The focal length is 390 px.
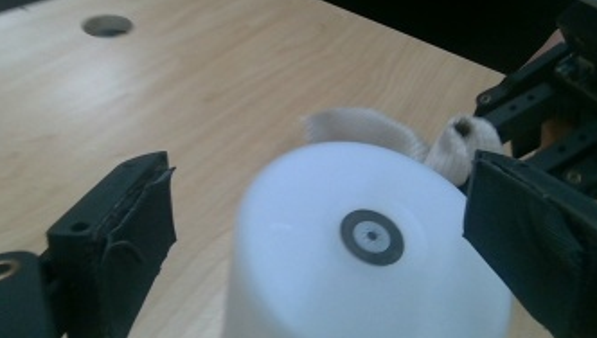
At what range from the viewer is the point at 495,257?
0.271 feet

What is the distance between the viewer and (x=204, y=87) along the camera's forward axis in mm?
345

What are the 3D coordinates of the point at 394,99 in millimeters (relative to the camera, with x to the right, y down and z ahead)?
(93, -68, 383)

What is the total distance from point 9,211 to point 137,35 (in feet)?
0.741

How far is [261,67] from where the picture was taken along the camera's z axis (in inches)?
15.08

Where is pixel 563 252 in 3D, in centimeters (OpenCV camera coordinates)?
(4.3, 1.4, 6.6)

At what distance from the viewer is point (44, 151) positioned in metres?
0.264

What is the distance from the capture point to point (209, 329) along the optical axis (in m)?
0.207

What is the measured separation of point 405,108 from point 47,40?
1.140 feet

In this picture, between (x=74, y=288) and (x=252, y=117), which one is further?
(x=252, y=117)

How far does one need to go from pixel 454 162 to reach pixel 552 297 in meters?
0.128

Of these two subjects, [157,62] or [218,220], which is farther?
[157,62]

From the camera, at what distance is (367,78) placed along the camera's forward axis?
0.403 m

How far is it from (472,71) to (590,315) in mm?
438

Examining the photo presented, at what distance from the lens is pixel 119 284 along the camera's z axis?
70mm

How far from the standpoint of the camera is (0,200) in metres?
0.232

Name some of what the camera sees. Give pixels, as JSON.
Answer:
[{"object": "cup", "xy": [364, 250]}]

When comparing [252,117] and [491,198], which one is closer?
[491,198]
